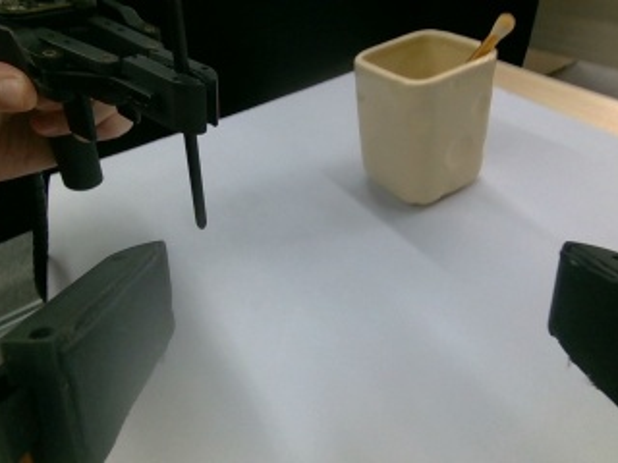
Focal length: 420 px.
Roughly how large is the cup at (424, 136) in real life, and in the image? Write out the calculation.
Real size ~ 13.9 cm
Endpoints: (424, 29), (424, 203)
Size in pixels = 203 - 29 = 174 px
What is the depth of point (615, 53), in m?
1.293
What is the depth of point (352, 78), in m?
0.563
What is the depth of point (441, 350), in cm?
24.7
